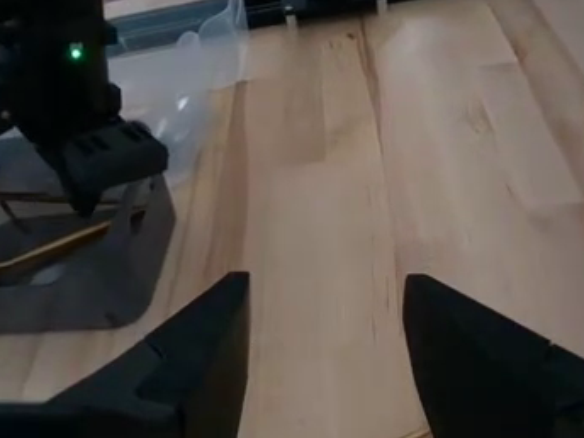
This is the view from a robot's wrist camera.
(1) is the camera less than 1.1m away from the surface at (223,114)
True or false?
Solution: True
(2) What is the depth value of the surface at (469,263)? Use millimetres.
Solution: That's 363mm.
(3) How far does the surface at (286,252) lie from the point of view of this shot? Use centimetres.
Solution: The surface at (286,252) sits about 40.4cm away.
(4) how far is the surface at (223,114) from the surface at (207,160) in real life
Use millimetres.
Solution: Roughly 71mm in a straight line.
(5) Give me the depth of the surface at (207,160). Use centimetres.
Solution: I'd estimate 49.9cm.
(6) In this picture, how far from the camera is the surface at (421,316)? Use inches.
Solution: The surface at (421,316) sits about 3.8in away.
